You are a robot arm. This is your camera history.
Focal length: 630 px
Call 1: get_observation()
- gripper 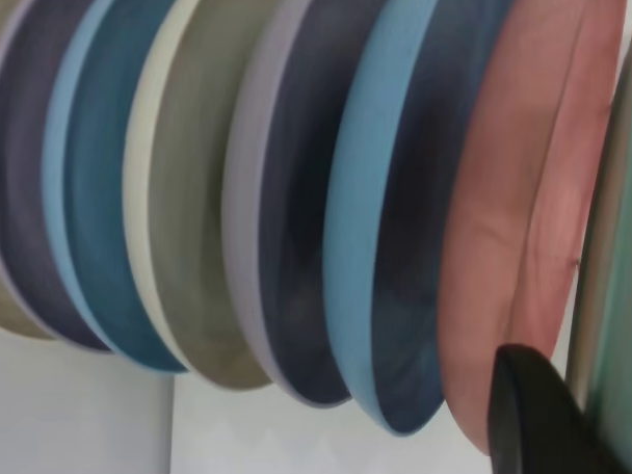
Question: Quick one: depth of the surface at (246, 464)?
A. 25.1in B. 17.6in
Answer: B

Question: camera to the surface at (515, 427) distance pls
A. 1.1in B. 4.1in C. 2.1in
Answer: B

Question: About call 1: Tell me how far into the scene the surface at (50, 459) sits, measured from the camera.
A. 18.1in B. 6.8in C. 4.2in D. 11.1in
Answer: A

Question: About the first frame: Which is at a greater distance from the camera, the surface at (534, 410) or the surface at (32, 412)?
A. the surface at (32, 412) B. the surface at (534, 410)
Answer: A

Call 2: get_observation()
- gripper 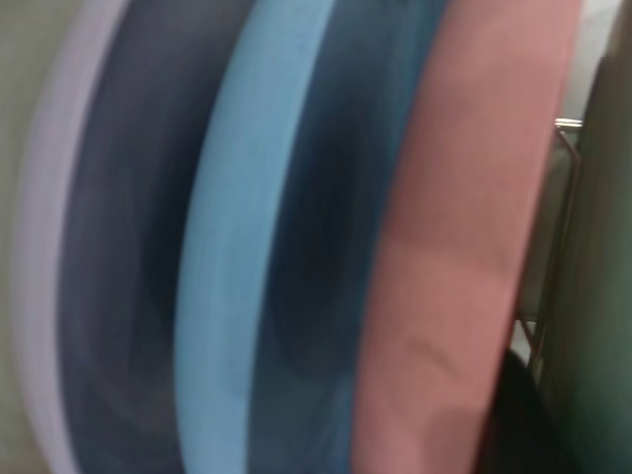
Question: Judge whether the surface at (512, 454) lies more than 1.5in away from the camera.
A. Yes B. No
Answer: A

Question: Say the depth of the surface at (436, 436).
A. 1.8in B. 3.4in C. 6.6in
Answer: B

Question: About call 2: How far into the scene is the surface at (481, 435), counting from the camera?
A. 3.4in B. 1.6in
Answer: A

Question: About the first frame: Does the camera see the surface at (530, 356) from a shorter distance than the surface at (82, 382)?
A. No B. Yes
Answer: B

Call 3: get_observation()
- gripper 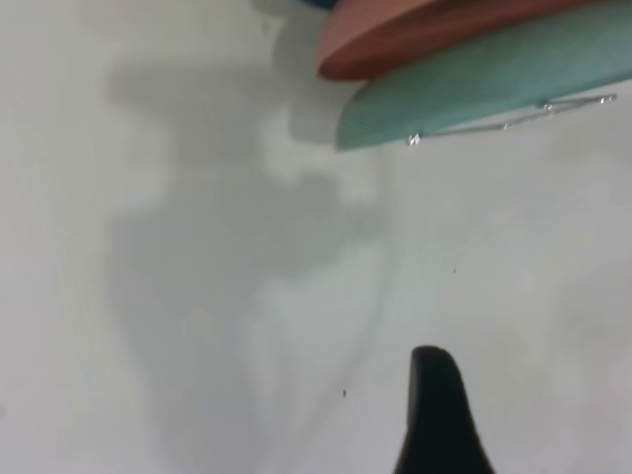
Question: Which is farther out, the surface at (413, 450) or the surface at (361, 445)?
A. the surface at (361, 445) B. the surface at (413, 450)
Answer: A

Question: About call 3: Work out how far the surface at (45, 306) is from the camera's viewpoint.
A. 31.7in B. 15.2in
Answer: B

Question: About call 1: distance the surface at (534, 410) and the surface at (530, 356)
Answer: 0.8in

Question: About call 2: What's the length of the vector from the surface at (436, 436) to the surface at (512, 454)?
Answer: 0.4in

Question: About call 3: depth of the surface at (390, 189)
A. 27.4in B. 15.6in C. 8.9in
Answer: B

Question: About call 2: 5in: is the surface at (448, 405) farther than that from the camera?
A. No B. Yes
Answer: A

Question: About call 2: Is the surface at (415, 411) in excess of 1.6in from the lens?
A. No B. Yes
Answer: B

